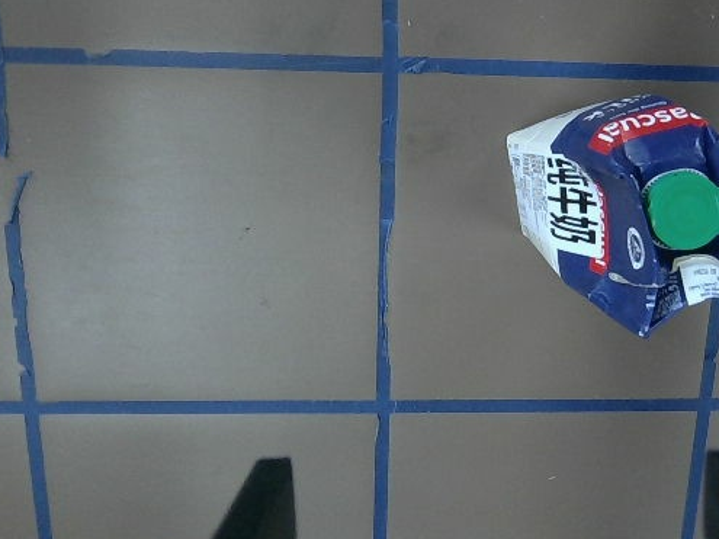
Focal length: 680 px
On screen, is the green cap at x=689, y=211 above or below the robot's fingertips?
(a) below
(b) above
b
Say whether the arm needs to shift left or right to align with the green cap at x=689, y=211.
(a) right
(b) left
a
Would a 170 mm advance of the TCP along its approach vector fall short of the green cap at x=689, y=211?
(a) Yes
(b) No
b
